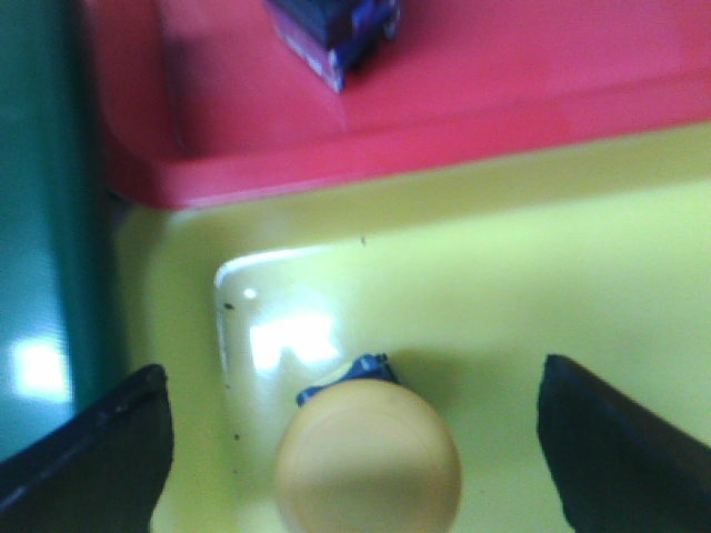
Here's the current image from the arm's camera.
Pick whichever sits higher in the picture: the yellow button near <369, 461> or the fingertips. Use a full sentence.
The fingertips are higher in the picture.
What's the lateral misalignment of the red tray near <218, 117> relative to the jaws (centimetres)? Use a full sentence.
To line the gripper up with the red tray near <218, 117>, it needs to move 5.1 centimetres to the left.
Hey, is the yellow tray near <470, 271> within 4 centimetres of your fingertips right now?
no
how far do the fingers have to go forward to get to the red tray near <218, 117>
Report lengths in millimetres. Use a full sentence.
Along the gripper's pointing direction, the red tray near <218, 117> lies ahead of the fingertips by 102 millimetres.
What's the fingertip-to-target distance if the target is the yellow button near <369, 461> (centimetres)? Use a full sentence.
The gap between the jaw tips and the yellow button near <369, 461> is about 1.3 centimetres.
